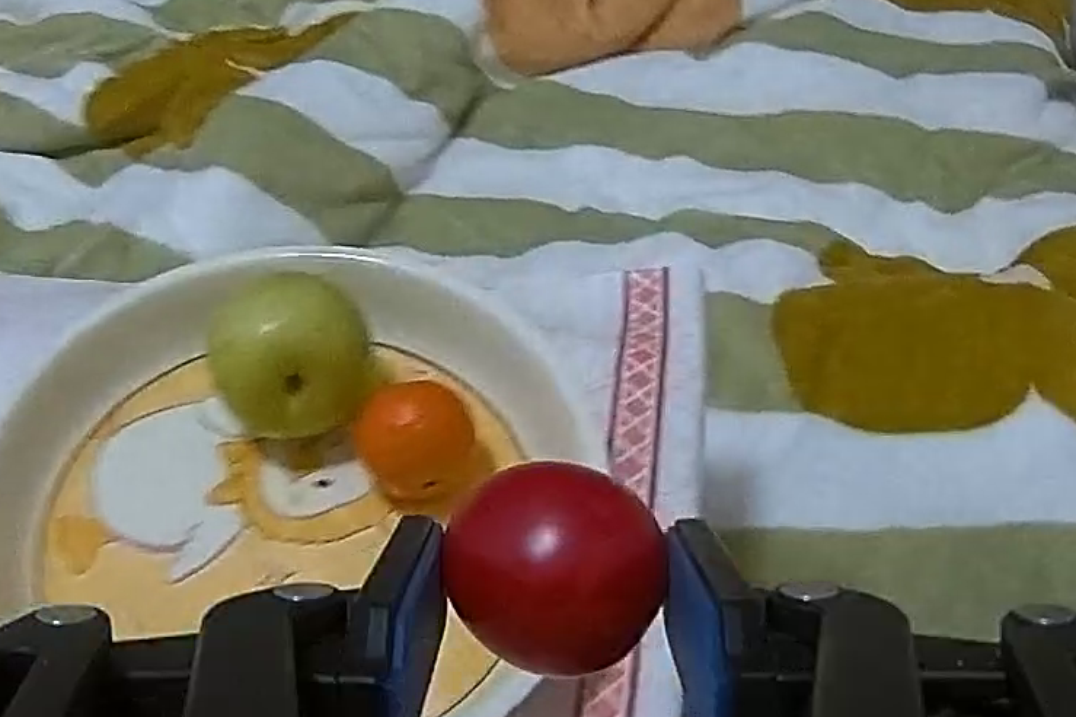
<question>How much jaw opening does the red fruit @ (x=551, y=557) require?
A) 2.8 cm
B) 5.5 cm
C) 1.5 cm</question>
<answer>A</answer>
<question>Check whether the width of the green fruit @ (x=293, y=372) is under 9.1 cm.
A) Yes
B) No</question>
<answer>A</answer>
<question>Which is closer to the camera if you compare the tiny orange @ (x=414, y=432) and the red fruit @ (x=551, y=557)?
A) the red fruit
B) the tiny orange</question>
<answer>A</answer>
